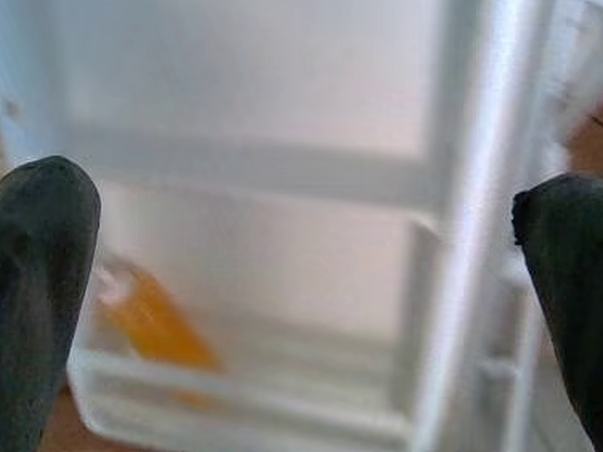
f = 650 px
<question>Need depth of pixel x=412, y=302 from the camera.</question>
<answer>597 millimeters</answer>
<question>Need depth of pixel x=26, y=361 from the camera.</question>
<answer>73 millimeters</answer>
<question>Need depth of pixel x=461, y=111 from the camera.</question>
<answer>446 millimeters</answer>
